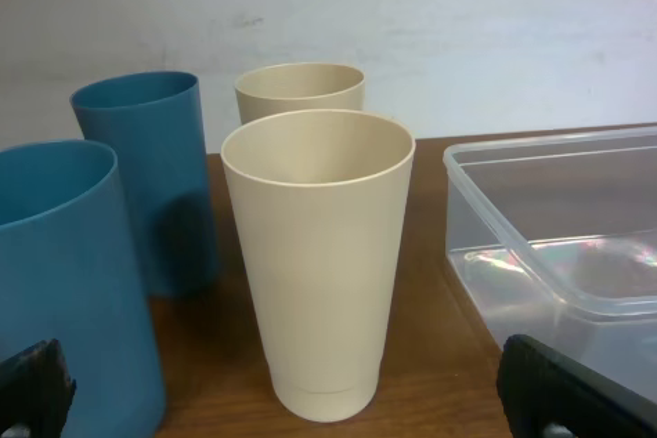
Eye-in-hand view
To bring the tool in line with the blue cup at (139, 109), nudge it left.
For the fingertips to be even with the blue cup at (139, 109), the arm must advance 20.8 cm.
